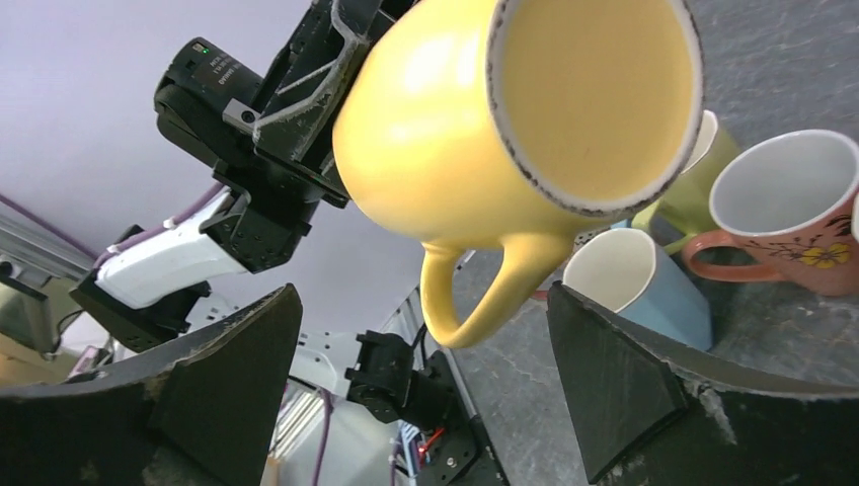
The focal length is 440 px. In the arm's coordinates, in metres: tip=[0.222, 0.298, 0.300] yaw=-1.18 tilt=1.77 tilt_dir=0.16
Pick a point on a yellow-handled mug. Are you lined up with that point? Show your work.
Yellow-handled mug: at (520, 115)
Going straight down, the gripper lands at: (422, 293)
Gap right in the picture: about 0.066 m
Gap up in the picture: about -0.036 m (as if seen from straight overhead; perspective puts the point's pixel above the landing spot)
Picture right, in the arm's axes = (cos(yaw), sin(yaw)) = (cos(-1.18), sin(-1.18)) = (0.381, -0.925)
Picture up, in the arm's axes = (-sin(yaw), cos(yaw)) = (0.925, 0.381)
Move = gap right * picture right + gap up * picture up = 0.066 * (0.381, -0.925) + (-0.036) * (0.925, 0.381) = (-0.008, -0.075) m
Goal = tip + move = (0.222, 0.298) + (-0.008, -0.075) = (0.214, 0.223) m
Distance to move = sqrt((-0.008)^2 + (-0.075)^2) = 0.075 m
Lined up (within 0.02 m)? 0.075 >= 0.02, so no
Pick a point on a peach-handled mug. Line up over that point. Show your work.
Peach-handled mug: at (782, 194)
Going straight down, the gripper lands at: (422, 293)
Gap right in the picture: about 0.136 m
Gap up in the picture: about 0.154 m
Picture right, in the arm's axes = (cos(yaw), sin(yaw)) = (cos(-1.18), sin(-1.18)) = (0.381, -0.925)
Picture up, in the arm's axes = (-sin(yaw), cos(yaw)) = (0.925, 0.381)
Move = gap right * picture right + gap up * picture up = 0.136 * (0.381, -0.925) + 0.154 * (0.925, 0.381) = (0.194, -0.067) m
Goal = tip + move = (0.222, 0.298) + (0.194, -0.067) = (0.416, 0.231) m
Distance to move = sqrt(0.194^2 + (-0.067)^2) = 0.205 m
Lined up before moving (within 0.02 m)? 0.205 >= 0.02, so no
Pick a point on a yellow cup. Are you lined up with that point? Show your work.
Yellow cup: at (681, 207)
Going straight down, the gripper lands at: (422, 293)
Gap right in the picture: about 0.085 m
Gap up in the picture: about 0.195 m
Picture right, in the arm's axes = (cos(yaw), sin(yaw)) = (cos(-1.18), sin(-1.18)) = (0.381, -0.925)
Picture up, in the arm's axes = (-sin(yaw), cos(yaw)) = (0.925, 0.381)
Move = gap right * picture right + gap up * picture up = 0.085 * (0.381, -0.925) + 0.195 * (0.925, 0.381) = (0.213, -0.004) m
Goal = tip + move = (0.222, 0.298) + (0.213, -0.004) = (0.435, 0.294) m
Distance to move = sqrt(0.213^2 + (-0.004)^2) = 0.213 m
Lined up (within 0.02 m)? 0.213 >= 0.02, so no
